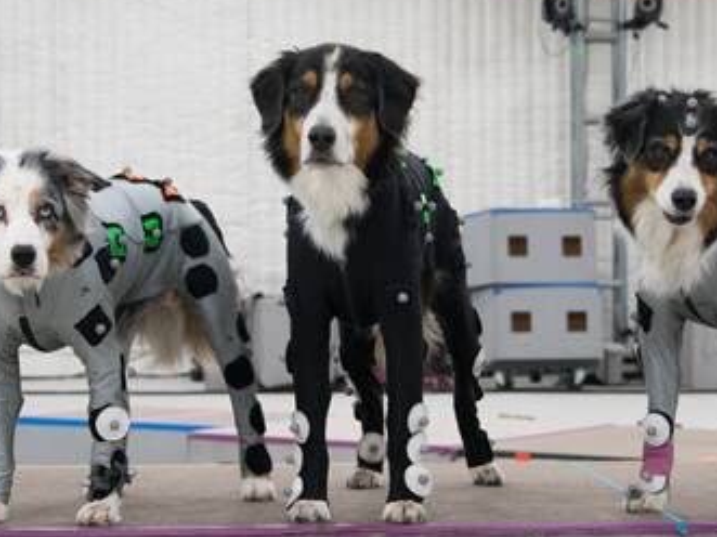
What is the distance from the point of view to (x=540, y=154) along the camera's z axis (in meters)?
12.7

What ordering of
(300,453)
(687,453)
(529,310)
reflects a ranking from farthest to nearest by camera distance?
(529,310)
(687,453)
(300,453)

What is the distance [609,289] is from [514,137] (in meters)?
1.42

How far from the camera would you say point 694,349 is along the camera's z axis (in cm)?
1139

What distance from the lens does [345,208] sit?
11.4 ft

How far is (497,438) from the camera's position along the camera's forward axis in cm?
703

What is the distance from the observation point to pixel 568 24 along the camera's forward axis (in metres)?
12.3

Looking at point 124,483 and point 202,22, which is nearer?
point 124,483

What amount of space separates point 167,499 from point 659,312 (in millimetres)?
1268

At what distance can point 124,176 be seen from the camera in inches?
162

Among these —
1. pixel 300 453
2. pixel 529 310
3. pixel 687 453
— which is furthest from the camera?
pixel 529 310

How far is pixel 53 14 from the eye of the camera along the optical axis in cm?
1236

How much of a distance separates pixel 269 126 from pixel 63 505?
1045 millimetres

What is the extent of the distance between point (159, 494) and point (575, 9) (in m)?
8.98

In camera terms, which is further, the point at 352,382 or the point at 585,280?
the point at 585,280

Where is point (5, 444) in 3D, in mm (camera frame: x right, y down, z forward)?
(-796, 399, 3574)

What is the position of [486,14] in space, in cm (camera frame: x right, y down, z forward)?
(101, -201, 1263)

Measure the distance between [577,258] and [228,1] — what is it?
348 cm

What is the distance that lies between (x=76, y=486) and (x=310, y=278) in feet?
3.39

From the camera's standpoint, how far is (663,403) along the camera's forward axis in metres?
3.68

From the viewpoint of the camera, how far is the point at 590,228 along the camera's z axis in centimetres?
1133

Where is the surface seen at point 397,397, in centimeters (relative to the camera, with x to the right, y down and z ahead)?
(8, 28, 350)

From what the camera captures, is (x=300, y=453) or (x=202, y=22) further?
(x=202, y=22)
